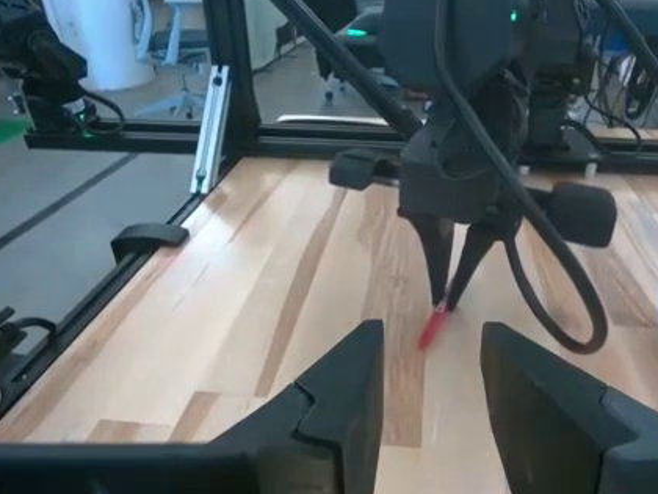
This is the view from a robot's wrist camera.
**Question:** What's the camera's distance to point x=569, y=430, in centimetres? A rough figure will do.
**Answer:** 6 centimetres

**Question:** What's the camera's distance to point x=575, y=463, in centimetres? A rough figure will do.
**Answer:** 6 centimetres

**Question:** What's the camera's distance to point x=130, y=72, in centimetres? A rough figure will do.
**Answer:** 376 centimetres

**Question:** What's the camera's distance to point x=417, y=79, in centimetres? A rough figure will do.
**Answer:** 24 centimetres

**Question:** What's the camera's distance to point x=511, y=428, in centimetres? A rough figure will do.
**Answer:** 8 centimetres

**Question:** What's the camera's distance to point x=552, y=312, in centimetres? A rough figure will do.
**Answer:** 35 centimetres

